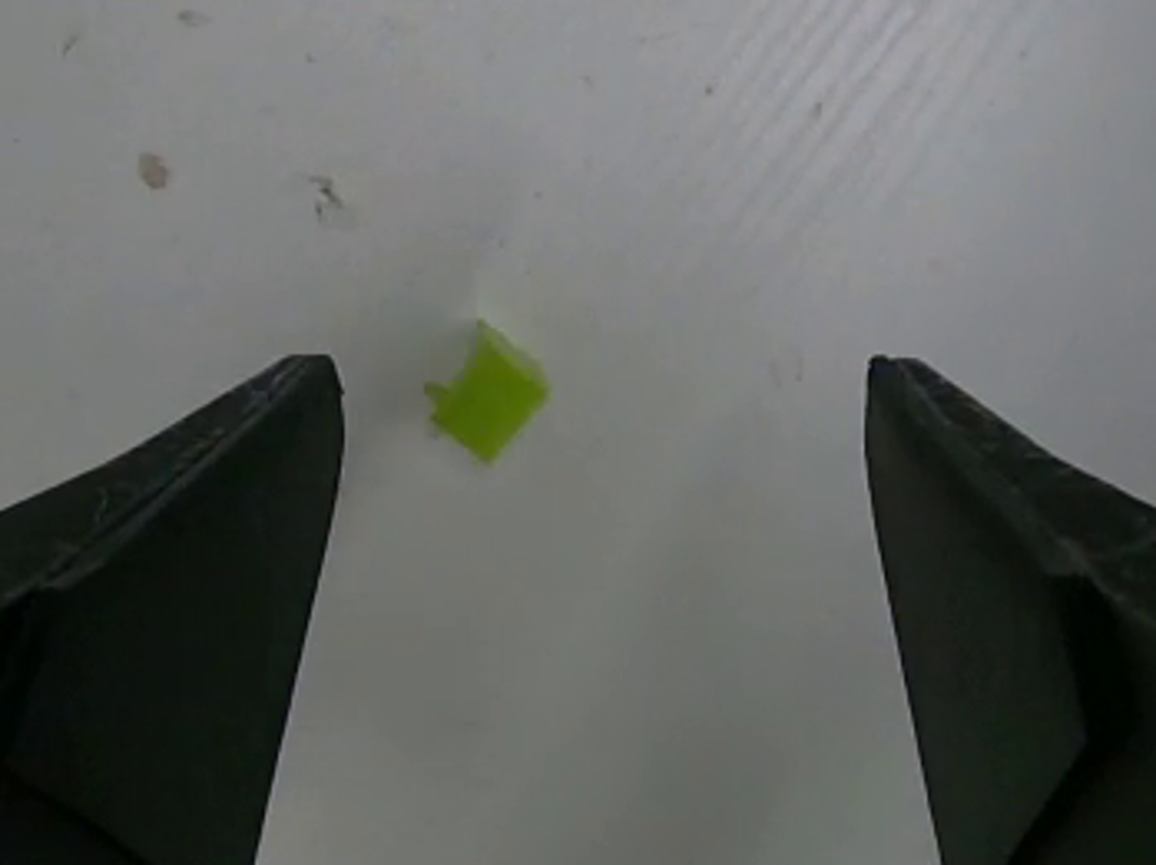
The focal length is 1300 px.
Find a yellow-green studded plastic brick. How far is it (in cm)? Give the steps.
Position in the image: (498, 389)
Opposite edges: (454, 435), (522, 349)
Size in the image = √((522 - 454)² + (435 - 349)²) = 110 px
Actual size ≈ 1.9 cm
Depth = focal length · actual size / size in the image = 1300 · 1.9 / 110 = 22.5 cm
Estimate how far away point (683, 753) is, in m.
0.249
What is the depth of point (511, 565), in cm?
23.2
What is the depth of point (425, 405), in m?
0.222
